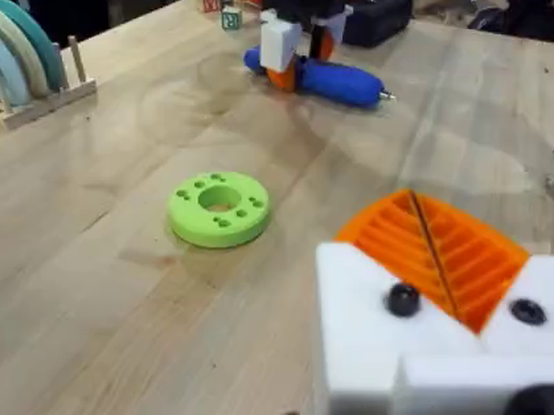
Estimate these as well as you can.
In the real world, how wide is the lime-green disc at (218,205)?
85 mm.
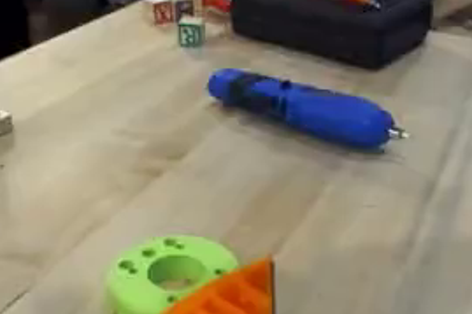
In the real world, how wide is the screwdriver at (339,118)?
44 mm.
